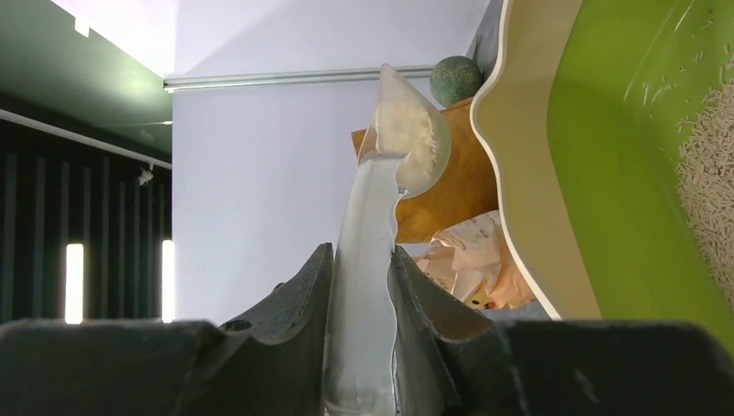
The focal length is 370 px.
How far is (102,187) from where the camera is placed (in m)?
2.31

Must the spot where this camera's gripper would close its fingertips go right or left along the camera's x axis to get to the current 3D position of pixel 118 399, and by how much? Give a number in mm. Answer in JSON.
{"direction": "left", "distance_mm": 18}

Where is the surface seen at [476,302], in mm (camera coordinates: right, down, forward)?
(168, 143, 566)

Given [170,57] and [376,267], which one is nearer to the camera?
[376,267]

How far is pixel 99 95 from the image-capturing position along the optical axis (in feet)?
5.55

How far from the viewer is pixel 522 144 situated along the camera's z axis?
0.34m

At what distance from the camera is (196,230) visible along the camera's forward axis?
3.845ft

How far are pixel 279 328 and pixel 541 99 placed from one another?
34.6 cm

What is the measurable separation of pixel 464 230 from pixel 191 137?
0.98 metres

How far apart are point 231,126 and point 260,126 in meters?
0.09

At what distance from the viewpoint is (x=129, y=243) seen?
253.0 cm

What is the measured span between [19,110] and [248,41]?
1.44 metres

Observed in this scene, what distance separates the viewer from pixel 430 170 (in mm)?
168

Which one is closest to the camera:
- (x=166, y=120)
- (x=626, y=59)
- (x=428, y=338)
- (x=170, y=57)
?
(x=428, y=338)

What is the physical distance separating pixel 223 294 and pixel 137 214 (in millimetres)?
1886

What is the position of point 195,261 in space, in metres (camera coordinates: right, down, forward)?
(-0.536, 0.165, 1.169)

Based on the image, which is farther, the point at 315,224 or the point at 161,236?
the point at 161,236

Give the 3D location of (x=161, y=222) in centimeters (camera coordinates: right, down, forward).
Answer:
(-159.1, 10.5, 288.9)

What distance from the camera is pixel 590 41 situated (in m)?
0.30

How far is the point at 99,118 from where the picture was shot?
6.519 feet

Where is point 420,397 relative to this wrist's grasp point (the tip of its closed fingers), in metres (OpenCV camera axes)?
(0.012, 0.016, -0.083)

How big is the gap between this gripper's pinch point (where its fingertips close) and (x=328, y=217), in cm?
101.7

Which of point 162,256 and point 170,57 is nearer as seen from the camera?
point 170,57

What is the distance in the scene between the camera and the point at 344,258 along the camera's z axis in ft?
0.46

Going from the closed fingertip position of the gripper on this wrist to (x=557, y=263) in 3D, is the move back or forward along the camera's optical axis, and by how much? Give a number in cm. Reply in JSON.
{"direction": "forward", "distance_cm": 13.3}

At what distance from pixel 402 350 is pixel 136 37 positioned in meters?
1.12

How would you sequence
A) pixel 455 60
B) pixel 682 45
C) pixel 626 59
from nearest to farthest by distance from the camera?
pixel 682 45 < pixel 626 59 < pixel 455 60
